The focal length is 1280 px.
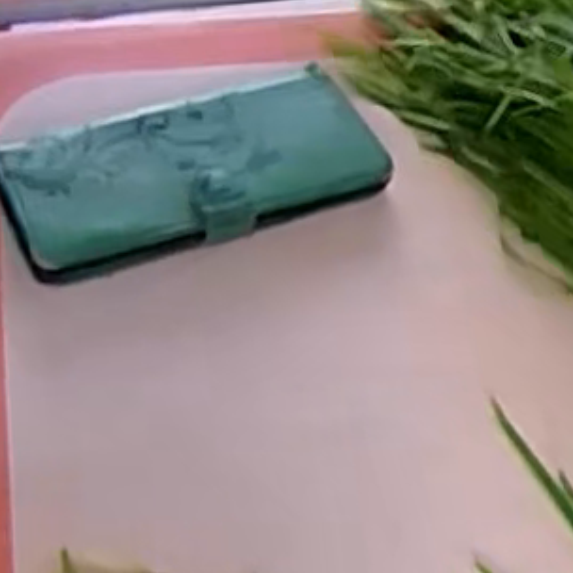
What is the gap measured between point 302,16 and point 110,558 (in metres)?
0.313

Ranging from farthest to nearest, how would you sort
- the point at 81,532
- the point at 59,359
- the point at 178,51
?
1. the point at 178,51
2. the point at 59,359
3. the point at 81,532

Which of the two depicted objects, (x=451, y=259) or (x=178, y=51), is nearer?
(x=451, y=259)

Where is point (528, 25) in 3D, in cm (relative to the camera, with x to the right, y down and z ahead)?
(11.4, -12.4, 61.2)

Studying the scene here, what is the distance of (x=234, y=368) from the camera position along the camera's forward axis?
49.8 cm

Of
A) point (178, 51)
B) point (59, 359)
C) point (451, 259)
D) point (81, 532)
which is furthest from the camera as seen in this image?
point (178, 51)

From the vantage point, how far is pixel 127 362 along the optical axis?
0.499m

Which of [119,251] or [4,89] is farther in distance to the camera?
[4,89]

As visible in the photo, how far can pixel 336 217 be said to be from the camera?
1.811 ft

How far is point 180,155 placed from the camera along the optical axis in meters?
0.545

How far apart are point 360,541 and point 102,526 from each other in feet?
0.291

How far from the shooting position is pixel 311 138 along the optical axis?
1.825 feet

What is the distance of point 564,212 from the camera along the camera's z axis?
550 millimetres

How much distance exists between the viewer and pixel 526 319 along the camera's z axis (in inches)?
20.80

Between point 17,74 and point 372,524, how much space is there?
273 mm

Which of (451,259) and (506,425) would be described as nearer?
(506,425)

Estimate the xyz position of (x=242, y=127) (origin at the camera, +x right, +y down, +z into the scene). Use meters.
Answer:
(-0.019, -0.069, 0.558)

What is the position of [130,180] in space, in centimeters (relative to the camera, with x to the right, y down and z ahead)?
(-6.5, -4.4, 53.2)

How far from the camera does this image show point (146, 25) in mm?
635

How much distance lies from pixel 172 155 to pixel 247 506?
160 millimetres

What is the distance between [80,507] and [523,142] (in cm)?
25.3

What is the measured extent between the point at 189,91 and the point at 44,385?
0.545 feet

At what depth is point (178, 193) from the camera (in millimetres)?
531
